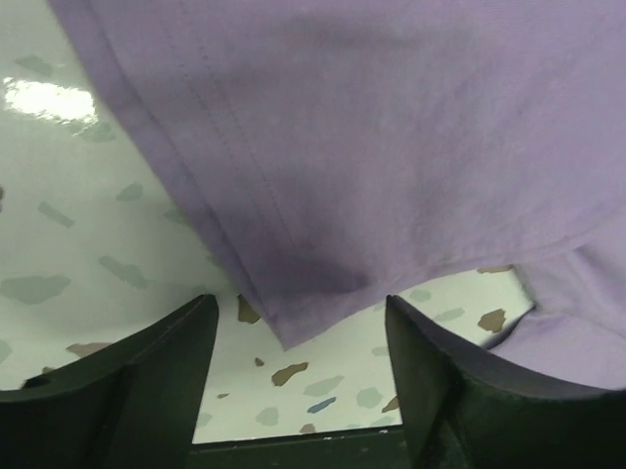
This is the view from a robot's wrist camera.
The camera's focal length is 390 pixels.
Operator: What is the depth value of point 501,65? Report lengths in cm. Number only.
Robot: 12.9
Operator: How much distance lies between point 331,250 and point 379,217, point to point? Report lengths in cm. Number only.
Robot: 2.2
Operator: Can you tell how far point 141,242 is from the camera? Report lengths in cm. Number only.
Robot: 13.1
Operator: what depth is point 379,217 at
Report lengths in cm. Number only.
Robot: 14.8
Operator: Looking at this photo, would you say point 350,452 is nearer to the camera than point 542,101?
Robot: no
Operator: How much distance lies between point 350,452 and point 141,242, point to point? Report lengths in cm. Number only.
Robot: 17.6
